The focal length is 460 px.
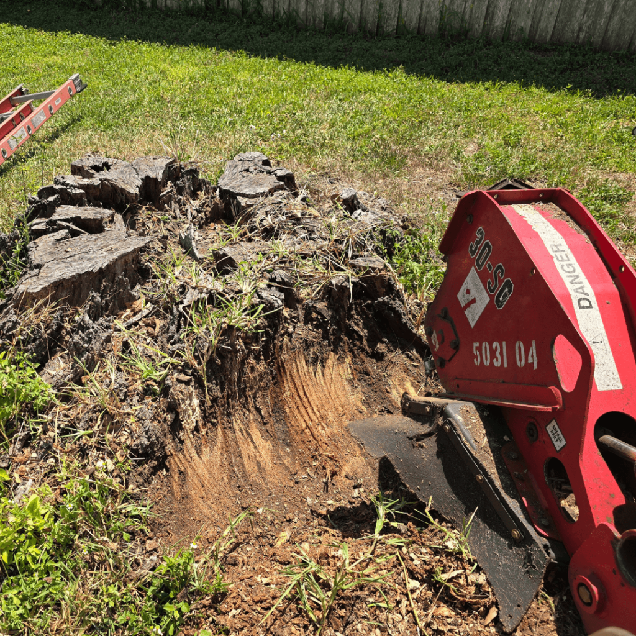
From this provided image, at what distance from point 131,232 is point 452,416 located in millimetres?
2696

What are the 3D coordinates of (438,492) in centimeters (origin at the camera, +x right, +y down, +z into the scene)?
(61, 89, 236)

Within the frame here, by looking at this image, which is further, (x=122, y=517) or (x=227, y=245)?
(x=227, y=245)

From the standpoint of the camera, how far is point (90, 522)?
2227 mm

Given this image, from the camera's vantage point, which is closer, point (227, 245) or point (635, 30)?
point (227, 245)

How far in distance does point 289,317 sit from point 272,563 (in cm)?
154

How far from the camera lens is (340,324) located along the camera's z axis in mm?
3471

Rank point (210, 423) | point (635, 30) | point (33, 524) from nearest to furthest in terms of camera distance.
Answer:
point (33, 524)
point (210, 423)
point (635, 30)

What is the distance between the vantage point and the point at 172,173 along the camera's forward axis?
425cm

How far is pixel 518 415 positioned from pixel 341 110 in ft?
19.9

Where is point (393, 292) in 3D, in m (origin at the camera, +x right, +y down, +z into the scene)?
(0.59, -0.20, 3.63)

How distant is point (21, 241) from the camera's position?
129 inches

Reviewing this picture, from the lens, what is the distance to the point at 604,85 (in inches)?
308

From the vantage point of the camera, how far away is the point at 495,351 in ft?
7.64

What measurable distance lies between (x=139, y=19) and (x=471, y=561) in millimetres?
12833

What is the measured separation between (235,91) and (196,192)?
155 inches

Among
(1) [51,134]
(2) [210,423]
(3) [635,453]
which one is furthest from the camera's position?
(1) [51,134]

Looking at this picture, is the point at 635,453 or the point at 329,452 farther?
the point at 329,452

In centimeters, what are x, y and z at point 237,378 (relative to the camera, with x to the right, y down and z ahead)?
(-51, 39, 295)

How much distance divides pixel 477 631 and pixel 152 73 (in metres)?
9.04

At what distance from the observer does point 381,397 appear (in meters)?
3.35

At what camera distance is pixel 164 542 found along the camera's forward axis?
91.2 inches

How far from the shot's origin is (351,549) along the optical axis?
2.36 meters
